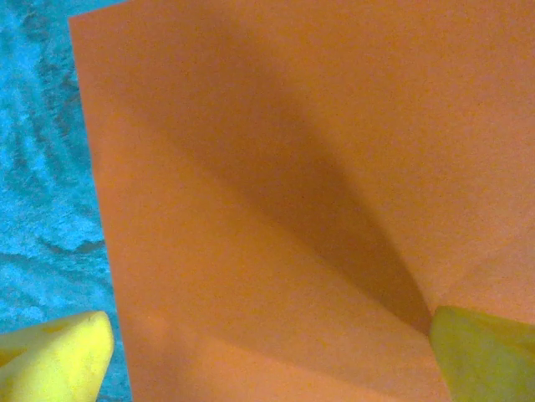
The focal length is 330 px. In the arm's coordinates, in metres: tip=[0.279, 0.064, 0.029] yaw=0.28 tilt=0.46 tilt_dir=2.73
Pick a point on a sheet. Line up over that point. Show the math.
Sheet: pixel (276, 167)
Spot straight below the gripper: (288, 302)
Offset right in the image ≈ -0.004 m
Offset up in the image ≈ 0.045 m
Image right, in the arm's axes = (cos(yaw), sin(yaw)) = (cos(0.28), sin(0.28)) = (0.961, 0.276)
Image up, in the arm's axes = (-sin(yaw), cos(yaw)) = (-0.276, 0.961)
Move = offset right × image right + offset up × image up = -0.004 × (0.961, 0.276) + 0.045 × (-0.276, 0.961) = (-0.016, 0.042) m
Target = tip + move = (0.279, 0.064) + (-0.016, 0.042) = (0.263, 0.106) m
Length of the move = √((-0.016)² + 0.042²) = 0.045 m
Lined up to begin with (within 0.02 m)? 0.045 ≥ 0.02, so no
